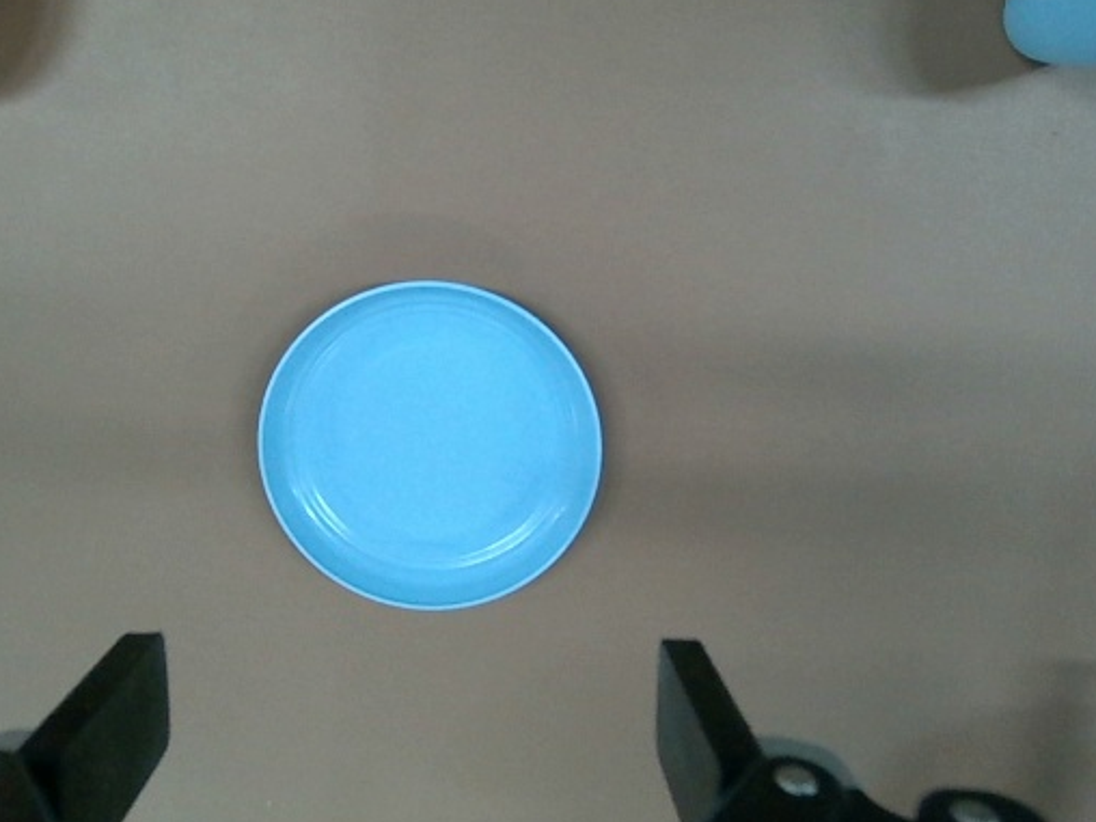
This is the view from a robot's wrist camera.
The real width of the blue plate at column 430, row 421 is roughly 7.8 in.
